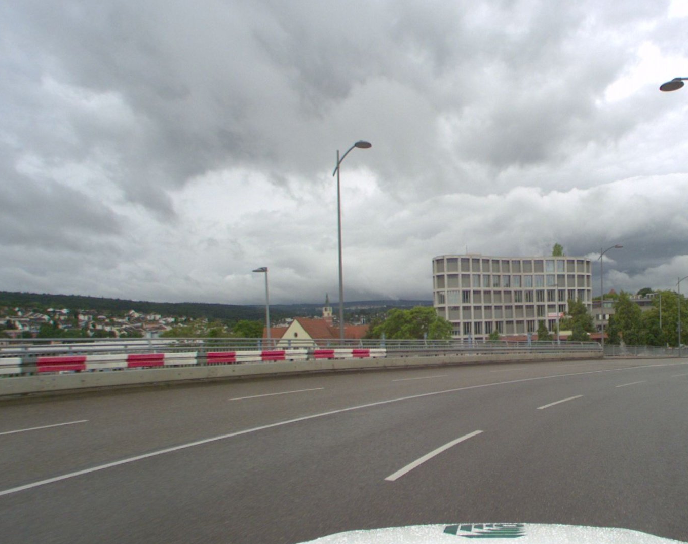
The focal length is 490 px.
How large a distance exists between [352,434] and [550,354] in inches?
995

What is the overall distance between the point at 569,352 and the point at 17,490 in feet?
102

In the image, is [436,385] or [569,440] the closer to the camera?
[569,440]

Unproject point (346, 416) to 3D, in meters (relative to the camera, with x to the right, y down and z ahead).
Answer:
(0.09, 2.63, 9.18)

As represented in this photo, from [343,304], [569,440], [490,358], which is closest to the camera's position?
[569,440]

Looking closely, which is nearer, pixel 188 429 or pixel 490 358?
pixel 188 429

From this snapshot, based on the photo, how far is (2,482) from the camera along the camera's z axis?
19.1 ft

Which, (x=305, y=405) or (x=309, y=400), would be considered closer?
(x=305, y=405)

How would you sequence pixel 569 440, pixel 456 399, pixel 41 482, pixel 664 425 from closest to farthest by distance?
1. pixel 41 482
2. pixel 569 440
3. pixel 664 425
4. pixel 456 399

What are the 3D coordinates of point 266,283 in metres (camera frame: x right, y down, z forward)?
(-3.07, 0.58, 23.18)

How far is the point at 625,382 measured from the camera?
15.1 metres

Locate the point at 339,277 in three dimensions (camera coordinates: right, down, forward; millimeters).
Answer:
(-1, 249, 20419)

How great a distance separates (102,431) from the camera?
852 centimetres

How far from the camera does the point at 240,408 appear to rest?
1052cm

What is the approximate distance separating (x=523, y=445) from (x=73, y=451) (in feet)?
19.1

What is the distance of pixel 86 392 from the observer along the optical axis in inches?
510

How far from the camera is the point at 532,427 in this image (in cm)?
786

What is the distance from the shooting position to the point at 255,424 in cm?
863

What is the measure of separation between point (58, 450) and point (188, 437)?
4.74ft

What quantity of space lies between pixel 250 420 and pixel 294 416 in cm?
74

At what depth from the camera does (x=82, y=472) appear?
6.02 metres

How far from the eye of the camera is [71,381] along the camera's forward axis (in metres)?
12.9

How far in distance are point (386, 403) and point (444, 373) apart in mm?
8842
